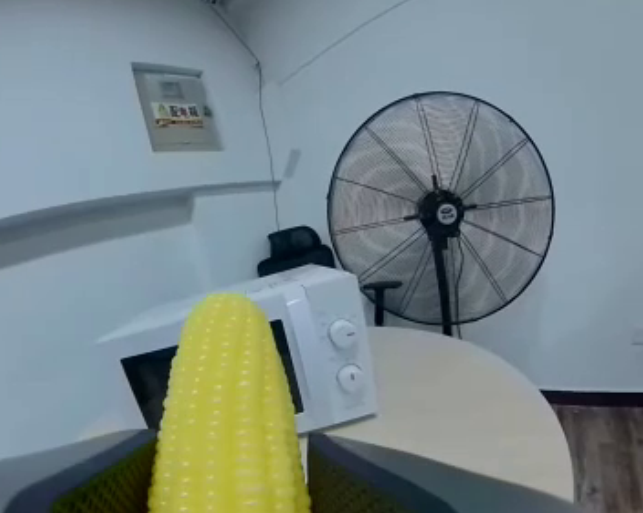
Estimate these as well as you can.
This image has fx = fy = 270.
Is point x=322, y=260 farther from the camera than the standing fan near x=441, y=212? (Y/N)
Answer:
Y.
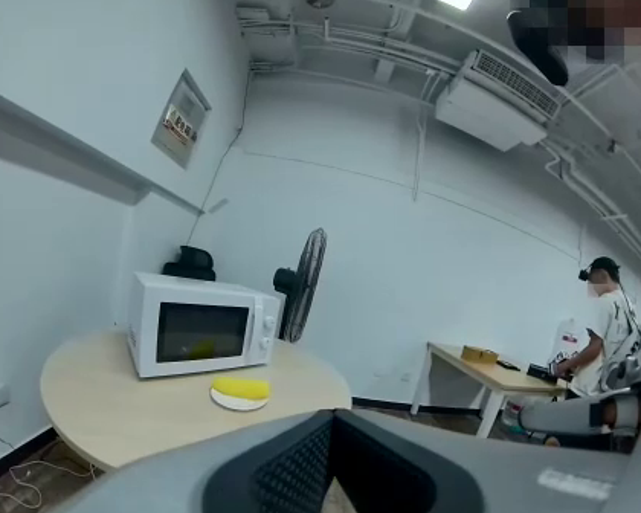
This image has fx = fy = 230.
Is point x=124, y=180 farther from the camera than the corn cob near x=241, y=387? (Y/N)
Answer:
Y.
